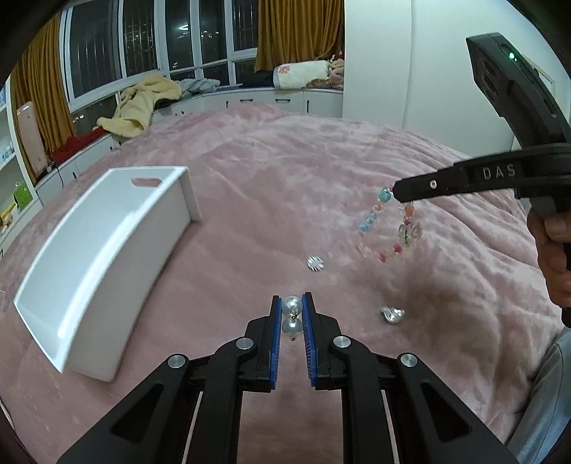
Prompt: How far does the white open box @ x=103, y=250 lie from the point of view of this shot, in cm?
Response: 28.4 cm

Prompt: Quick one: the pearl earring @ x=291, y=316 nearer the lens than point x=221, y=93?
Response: yes

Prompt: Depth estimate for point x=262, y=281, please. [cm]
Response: 26.3 cm

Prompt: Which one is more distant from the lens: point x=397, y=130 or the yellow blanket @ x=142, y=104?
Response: the yellow blanket @ x=142, y=104

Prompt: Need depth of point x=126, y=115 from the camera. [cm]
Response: 119.3 cm

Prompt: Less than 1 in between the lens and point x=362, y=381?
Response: no

